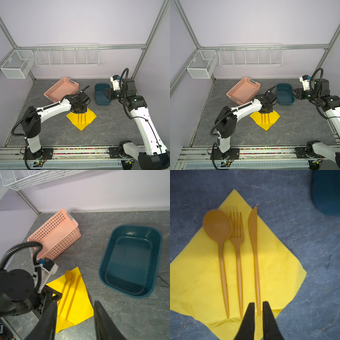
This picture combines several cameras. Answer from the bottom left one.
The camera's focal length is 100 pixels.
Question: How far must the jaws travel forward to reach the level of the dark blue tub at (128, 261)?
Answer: around 10.3 inches

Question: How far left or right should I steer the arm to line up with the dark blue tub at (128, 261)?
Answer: right: 8.6 inches

